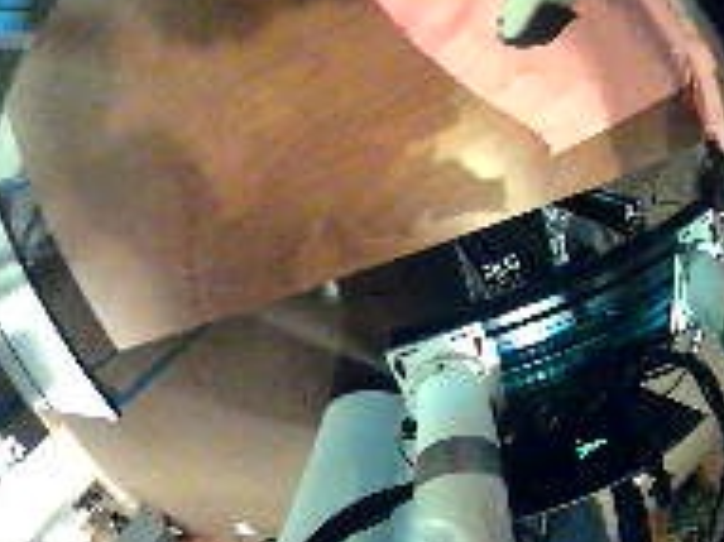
Determine whether pixel [286, 327] is positioned farther from the camera than pixel [240, 403].
[A] Yes
[B] No
Answer: B
Determine whether pixel [536, 259] is positioned farther from the camera than the wooden table near [244, 104].
[A] No
[B] Yes
Answer: B
Determine whether pixel [96, 445] is positioned farther from the camera than pixel [354, 297].
[A] Yes
[B] No
Answer: A
depth of pixel [479, 202]
[A] 472 mm
[B] 1585 mm
[C] 258 mm
[D] 865 mm
Answer: C
